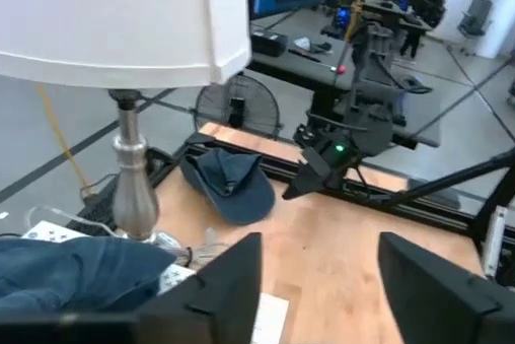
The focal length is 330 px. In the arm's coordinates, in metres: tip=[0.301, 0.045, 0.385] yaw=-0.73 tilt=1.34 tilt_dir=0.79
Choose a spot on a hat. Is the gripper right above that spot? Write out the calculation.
Hat: pixel (53, 269)
Spot straight below the gripper: below the picture
Error right in the picture ~ -0.184 m
Error up in the picture ~ 0.113 m
Picture right, in the arm's axes = (cos(yaw), sin(yaw)) = (cos(-0.73), sin(-0.73)) = (0.745, -0.667)
Picture up, in the arm's axes = (-sin(yaw), cos(yaw)) = (0.667, 0.745)
Move = error right * picture right + error up * picture up = -0.184 * (0.745, -0.667) + 0.113 * (0.667, 0.745) = (-0.062, 0.207) m
New position = tip + move = (0.301, 0.045) + (-0.062, 0.207) = (0.239, 0.252) m
Length of the move = sqrt((-0.062)**2 + 0.207**2) = 0.216 m
Lined up (within 0.02 m)? 0.216 >= 0.02, so no
